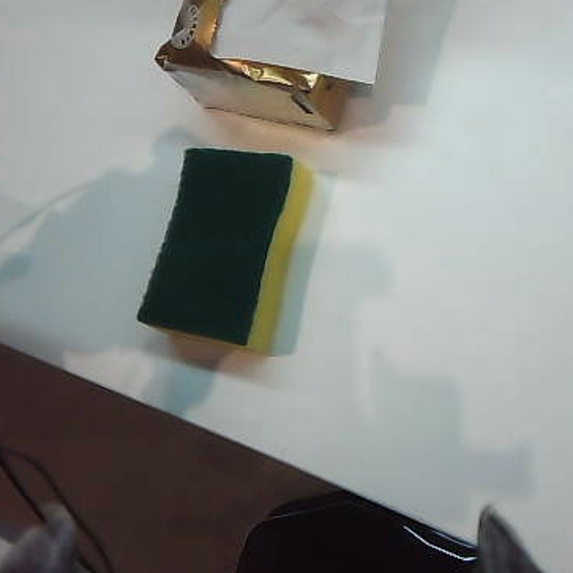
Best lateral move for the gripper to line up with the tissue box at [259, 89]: left.
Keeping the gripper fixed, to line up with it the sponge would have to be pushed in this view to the right.
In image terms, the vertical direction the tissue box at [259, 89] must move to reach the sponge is down.
